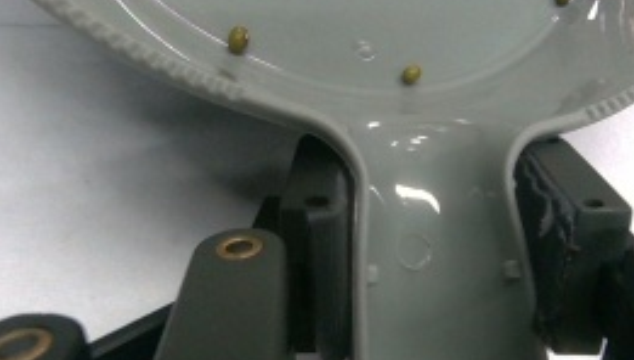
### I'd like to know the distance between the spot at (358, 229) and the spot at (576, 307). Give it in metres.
approx. 0.035 m

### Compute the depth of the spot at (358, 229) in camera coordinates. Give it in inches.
approx. 3.2 in

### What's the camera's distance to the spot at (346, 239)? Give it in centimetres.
approx. 7.6 cm

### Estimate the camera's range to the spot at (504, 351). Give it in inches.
approx. 2.9 in

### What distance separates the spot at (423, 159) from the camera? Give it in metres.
approx. 0.091 m

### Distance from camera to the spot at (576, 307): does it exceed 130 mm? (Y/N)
N

